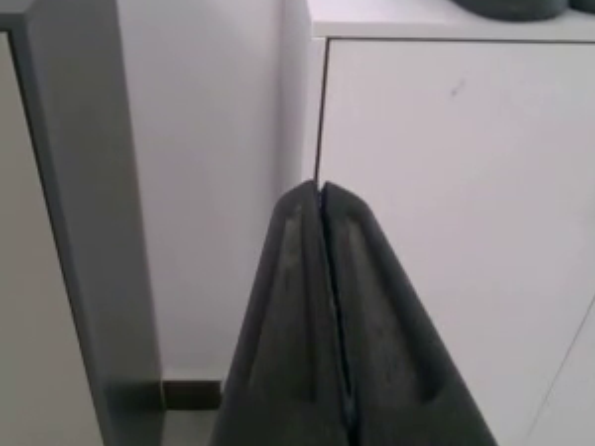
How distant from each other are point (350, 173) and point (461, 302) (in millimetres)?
157

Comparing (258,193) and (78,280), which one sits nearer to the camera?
(78,280)

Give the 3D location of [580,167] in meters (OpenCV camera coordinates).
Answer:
(0.188, -0.037, 0.442)

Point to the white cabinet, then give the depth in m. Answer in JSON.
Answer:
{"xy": [486, 224], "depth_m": 0.470}

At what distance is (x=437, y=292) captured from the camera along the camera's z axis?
0.513 meters

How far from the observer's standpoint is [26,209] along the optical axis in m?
0.433

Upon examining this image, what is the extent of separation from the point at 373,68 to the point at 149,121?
354 millimetres

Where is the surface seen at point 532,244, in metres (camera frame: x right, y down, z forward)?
(0.172, 0.016, 0.484)

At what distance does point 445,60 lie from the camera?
39.1 centimetres

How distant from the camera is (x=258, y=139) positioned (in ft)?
2.324

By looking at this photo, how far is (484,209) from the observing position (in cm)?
46.0

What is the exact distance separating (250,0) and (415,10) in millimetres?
255

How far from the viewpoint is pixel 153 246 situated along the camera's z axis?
2.624 feet

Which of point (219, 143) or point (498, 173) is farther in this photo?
point (219, 143)

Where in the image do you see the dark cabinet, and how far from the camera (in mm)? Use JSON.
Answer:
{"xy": [84, 207], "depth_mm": 484}

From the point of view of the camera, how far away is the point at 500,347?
1.823ft

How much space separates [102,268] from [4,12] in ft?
0.805

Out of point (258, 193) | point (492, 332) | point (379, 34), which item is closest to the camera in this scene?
point (379, 34)

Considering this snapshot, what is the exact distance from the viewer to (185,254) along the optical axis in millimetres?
817
